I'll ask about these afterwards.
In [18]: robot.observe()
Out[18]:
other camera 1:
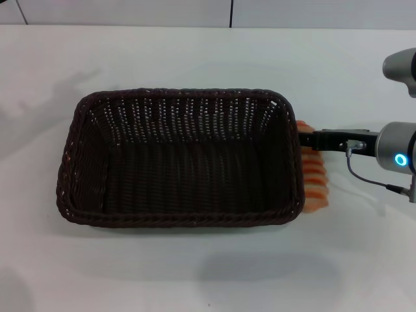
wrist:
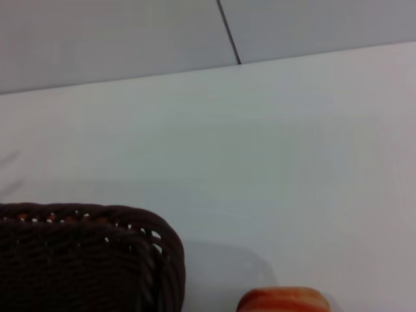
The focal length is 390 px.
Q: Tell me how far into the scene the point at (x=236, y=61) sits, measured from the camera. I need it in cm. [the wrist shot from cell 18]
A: 43.9 centimeters
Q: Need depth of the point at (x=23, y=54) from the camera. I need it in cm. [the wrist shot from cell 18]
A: 51.7 centimeters
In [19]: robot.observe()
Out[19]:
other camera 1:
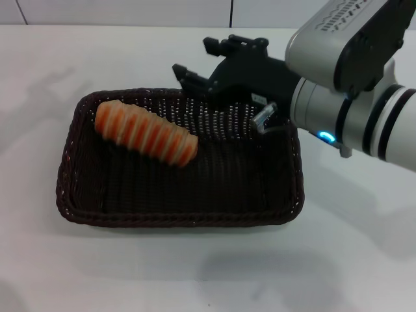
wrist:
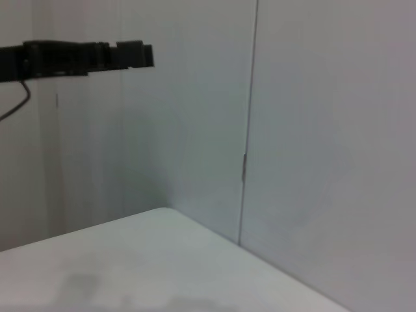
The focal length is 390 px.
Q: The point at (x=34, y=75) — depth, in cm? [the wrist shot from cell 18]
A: 54.7 centimeters
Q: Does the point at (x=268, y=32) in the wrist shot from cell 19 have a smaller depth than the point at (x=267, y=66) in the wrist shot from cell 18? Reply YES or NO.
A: NO
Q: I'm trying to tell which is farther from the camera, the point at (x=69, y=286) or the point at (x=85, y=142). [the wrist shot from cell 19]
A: the point at (x=85, y=142)
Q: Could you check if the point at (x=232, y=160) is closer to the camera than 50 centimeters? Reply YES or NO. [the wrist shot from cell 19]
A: NO
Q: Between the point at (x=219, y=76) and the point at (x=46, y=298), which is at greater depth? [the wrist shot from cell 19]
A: the point at (x=219, y=76)
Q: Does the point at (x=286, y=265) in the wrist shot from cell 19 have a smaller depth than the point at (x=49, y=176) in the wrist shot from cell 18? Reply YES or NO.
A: NO
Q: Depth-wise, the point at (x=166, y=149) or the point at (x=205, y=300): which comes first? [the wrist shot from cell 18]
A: the point at (x=205, y=300)
